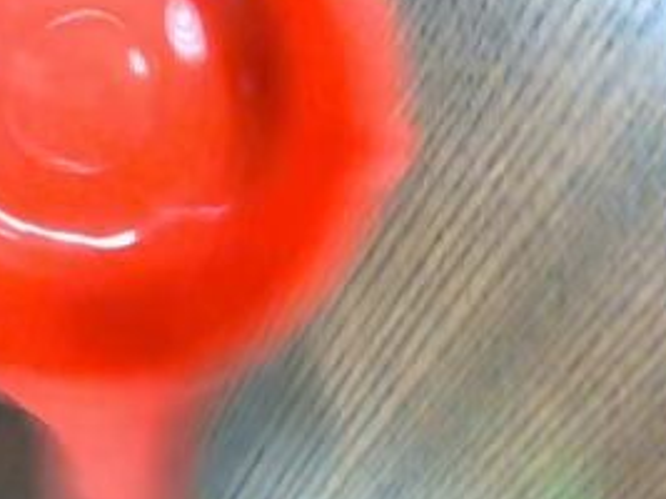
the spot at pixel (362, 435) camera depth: 14 centimetres
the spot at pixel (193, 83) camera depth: 11 centimetres
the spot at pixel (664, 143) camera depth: 12 centimetres
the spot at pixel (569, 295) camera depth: 13 centimetres
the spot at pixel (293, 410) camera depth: 13 centimetres
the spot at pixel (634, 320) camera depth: 13 centimetres
